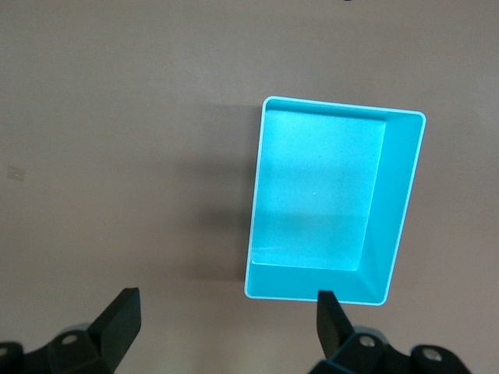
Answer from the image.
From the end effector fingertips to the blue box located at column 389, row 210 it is 421mm.
